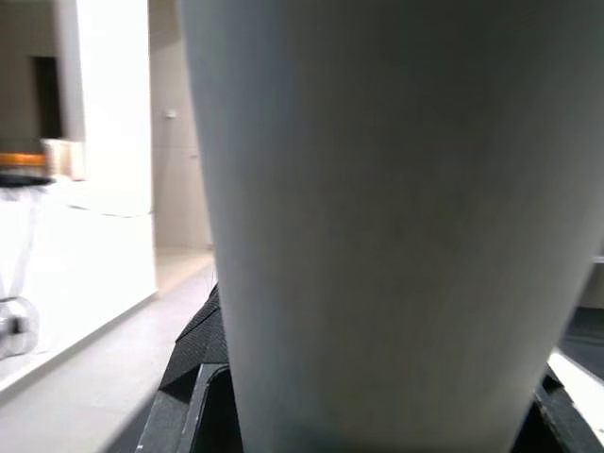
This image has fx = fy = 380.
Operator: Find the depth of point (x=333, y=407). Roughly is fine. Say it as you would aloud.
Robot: fifty-six millimetres
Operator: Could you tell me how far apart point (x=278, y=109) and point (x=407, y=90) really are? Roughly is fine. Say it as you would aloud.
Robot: fourteen millimetres
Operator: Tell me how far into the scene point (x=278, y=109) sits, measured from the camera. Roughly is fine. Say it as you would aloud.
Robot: forty-two millimetres
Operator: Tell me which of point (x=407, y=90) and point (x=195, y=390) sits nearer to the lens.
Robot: point (x=407, y=90)
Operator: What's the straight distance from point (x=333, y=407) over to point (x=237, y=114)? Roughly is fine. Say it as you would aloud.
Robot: forty-three millimetres
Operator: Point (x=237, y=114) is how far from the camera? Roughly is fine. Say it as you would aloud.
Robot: forty-five millimetres
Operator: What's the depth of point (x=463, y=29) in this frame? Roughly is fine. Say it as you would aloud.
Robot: thirty-seven millimetres
